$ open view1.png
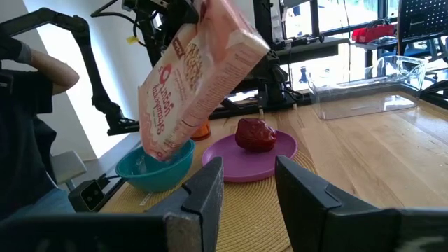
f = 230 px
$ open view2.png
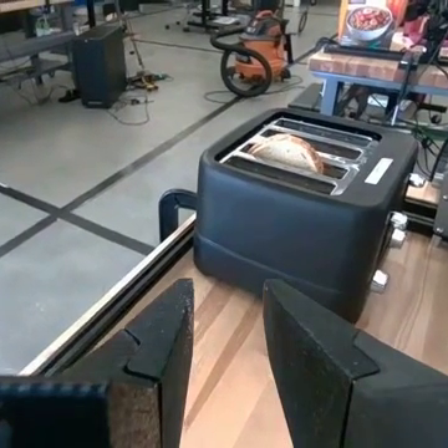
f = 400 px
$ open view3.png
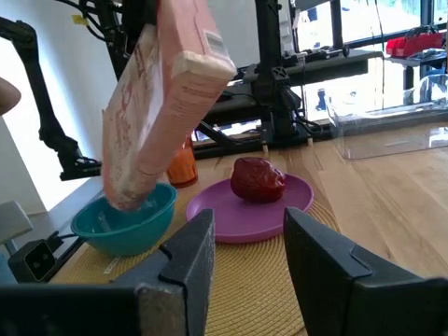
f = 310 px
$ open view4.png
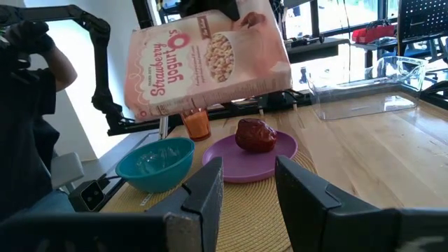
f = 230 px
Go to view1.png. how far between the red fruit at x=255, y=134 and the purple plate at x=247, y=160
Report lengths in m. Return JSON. {"result_m": 0.057}
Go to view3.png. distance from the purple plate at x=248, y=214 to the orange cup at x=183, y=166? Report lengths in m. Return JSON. {"result_m": 0.219}
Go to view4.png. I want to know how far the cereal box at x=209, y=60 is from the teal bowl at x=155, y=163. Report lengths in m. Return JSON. {"result_m": 0.254}
